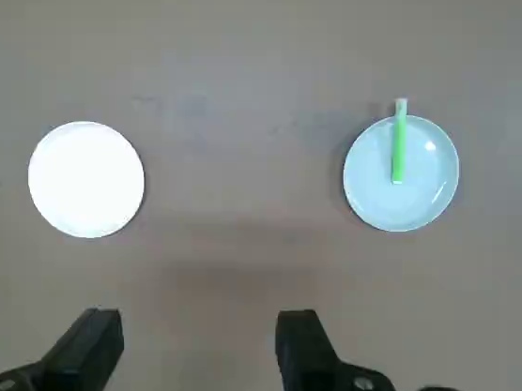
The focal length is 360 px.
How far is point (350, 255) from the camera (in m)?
0.61
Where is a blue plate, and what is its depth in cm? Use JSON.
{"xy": [406, 206], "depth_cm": 58.9}
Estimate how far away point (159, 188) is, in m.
0.59
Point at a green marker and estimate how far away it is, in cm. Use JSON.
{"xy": [397, 175], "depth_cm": 57.9}
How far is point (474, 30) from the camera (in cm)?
56.5
